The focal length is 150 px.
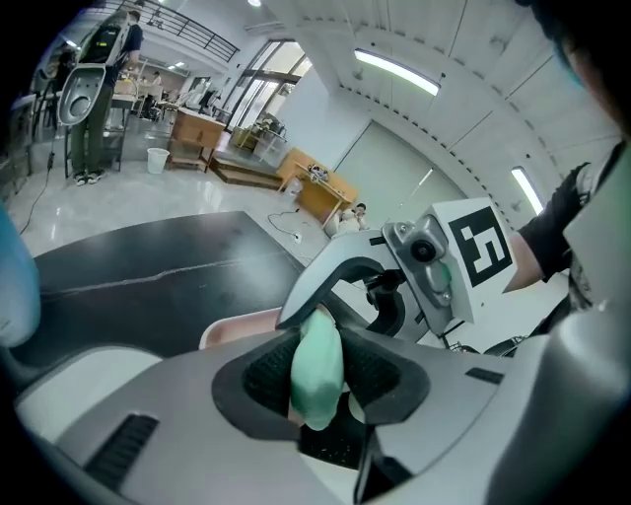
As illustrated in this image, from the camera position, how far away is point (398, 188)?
2.965 metres

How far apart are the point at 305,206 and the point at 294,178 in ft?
2.185

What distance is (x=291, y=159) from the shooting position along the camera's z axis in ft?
10.612

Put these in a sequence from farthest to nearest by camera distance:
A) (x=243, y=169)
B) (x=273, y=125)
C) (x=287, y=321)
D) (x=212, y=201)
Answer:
1. (x=273, y=125)
2. (x=243, y=169)
3. (x=212, y=201)
4. (x=287, y=321)

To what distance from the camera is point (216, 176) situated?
1.891 metres

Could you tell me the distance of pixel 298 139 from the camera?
3.172 meters

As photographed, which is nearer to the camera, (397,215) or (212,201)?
(212,201)

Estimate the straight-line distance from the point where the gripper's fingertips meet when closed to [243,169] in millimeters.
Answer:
3019

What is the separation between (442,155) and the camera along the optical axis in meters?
2.206

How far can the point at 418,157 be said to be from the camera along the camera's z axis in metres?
2.562

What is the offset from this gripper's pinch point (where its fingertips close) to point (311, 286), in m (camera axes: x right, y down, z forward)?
(-0.013, -0.031, -0.006)

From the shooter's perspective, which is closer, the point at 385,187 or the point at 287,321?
the point at 287,321

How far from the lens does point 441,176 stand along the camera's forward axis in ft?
8.203

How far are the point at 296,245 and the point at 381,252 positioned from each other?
1859 millimetres

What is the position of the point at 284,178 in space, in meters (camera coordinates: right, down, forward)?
(-0.833, -1.902, 3.373)

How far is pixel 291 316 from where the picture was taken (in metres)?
0.098

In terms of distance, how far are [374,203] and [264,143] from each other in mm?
3143

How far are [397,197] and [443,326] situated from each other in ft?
12.031

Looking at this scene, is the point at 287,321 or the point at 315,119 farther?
the point at 315,119

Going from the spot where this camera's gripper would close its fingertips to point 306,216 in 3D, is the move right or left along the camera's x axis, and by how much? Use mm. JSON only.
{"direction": "left", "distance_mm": 250}

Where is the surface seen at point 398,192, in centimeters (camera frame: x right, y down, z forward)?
(182.1, -141.7, 299.1)

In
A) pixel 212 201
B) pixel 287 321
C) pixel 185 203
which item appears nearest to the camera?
pixel 287 321

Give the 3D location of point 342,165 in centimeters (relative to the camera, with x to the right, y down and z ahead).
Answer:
(57.9, -215.7, 322.0)

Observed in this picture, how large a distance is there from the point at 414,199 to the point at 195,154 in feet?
13.976

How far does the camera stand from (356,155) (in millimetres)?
3040

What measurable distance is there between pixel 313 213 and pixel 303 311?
3267 millimetres
